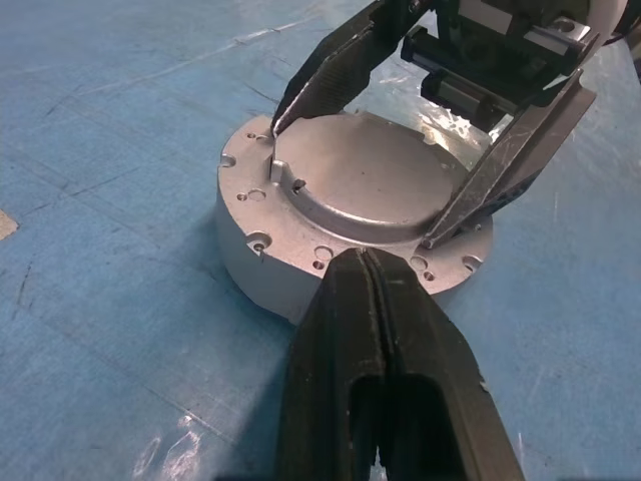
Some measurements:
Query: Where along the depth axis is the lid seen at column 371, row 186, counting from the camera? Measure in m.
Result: The lid seen at column 371, row 186 lies at roughly 0.118 m from the camera.
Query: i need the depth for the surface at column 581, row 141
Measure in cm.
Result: From the lens, the surface at column 581, row 141 is about 27.2 cm away.
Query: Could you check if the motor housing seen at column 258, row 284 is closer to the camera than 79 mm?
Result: No.
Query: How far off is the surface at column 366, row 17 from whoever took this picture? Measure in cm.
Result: The surface at column 366, row 17 sits 13.6 cm from the camera.
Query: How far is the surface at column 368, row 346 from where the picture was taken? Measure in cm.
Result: The estimated depth of the surface at column 368, row 346 from the camera is 6.2 cm.
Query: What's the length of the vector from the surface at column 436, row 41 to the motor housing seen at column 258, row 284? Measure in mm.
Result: As the crow flies, the surface at column 436, row 41 to the motor housing seen at column 258, row 284 is 110 mm.
